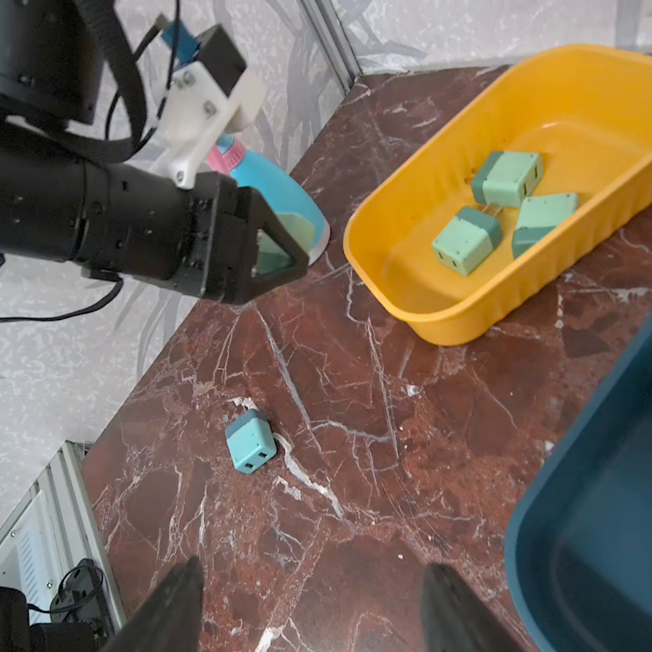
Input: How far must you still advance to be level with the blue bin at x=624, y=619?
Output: 7.1 cm forward.
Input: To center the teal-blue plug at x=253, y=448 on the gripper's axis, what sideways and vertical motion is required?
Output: Shift 5.5 cm left and 15.6 cm down.
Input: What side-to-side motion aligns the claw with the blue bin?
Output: It comes to 17.0 cm right.
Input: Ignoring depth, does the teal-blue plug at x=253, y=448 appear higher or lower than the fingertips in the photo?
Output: In the photo, the teal-blue plug at x=253, y=448 appears higher than the fingertips.
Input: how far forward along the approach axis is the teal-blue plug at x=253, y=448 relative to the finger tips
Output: Something like 23.8 cm.
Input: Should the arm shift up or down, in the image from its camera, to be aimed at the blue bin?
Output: I'd say down.
